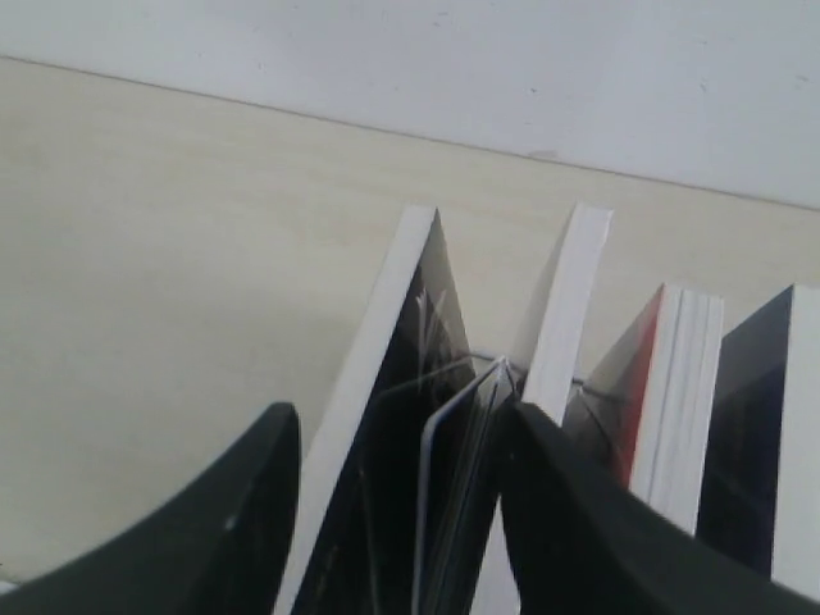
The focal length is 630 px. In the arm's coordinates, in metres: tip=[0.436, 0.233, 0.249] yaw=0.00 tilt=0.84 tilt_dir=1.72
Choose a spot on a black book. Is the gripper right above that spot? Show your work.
Black book: at (385, 486)
Where the gripper would land: (467, 549)
Gap right in the image ≈ -0.019 m
Gap up in the image ≈ 0.007 m
Image right, in the arm's axes = (cos(yaw), sin(yaw)) = (cos(0.00), sin(0.00)) = (1.000, 0.000)
Image up, in the arm's axes = (-sin(yaw), cos(yaw)) = (0.000, 1.000)
Move = gap right × image right + gap up × image up = -0.019 × (1.000, 0.000) + 0.007 × (0.000, 1.000) = (-0.019, 0.007) m
Target = tip + move = (0.436, 0.233) + (-0.019, 0.007) = (0.417, 0.240) m
Length of the move = √((-0.019)² + 0.007²) = 0.02025 m
Lined up (within 0.02 m)? 0.02025 ≥ 0.02, so no
